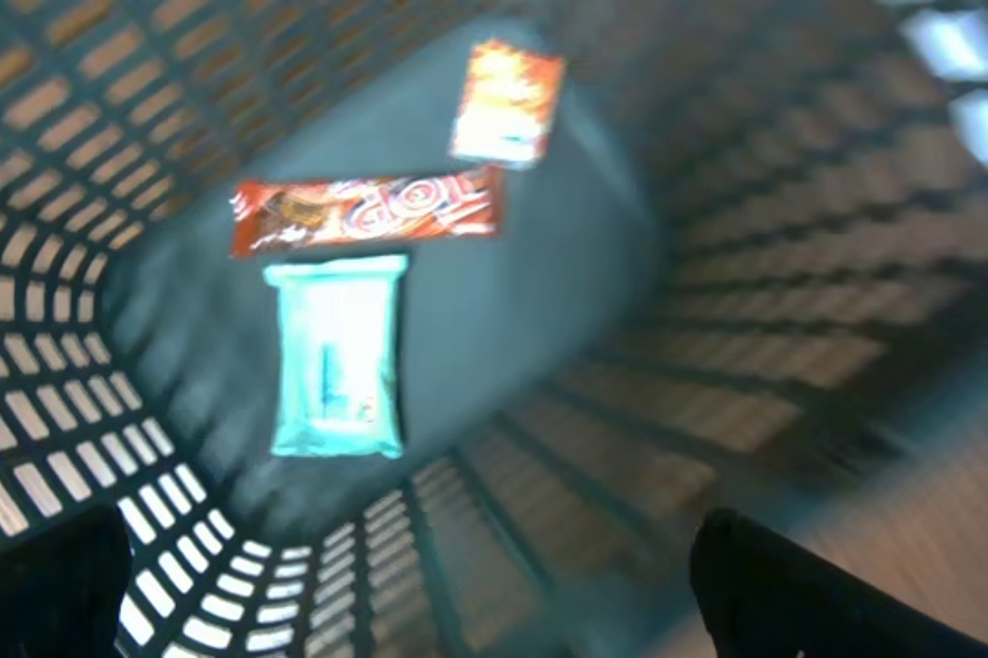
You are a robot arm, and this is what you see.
Prompt: How long is a straight line from the fingertips to the red snack bar at (295, 216)?
Response: Estimated at 32.1 centimeters.

